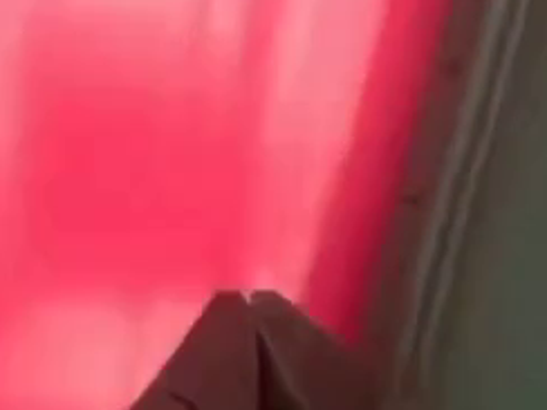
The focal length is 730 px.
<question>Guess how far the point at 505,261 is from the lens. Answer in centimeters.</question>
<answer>17.6 centimeters.</answer>
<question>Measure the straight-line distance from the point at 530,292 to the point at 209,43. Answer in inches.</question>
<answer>3.7 inches.</answer>
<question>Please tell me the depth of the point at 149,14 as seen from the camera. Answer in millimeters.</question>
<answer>151 millimeters.</answer>
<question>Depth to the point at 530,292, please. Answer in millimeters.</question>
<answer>179 millimeters.</answer>
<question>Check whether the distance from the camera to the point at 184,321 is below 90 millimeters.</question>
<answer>No.</answer>
